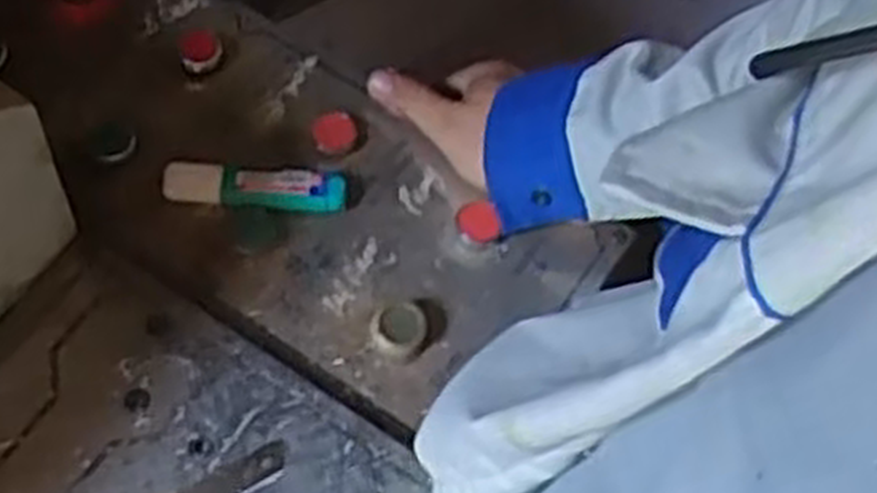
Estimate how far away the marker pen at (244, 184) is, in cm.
67.3
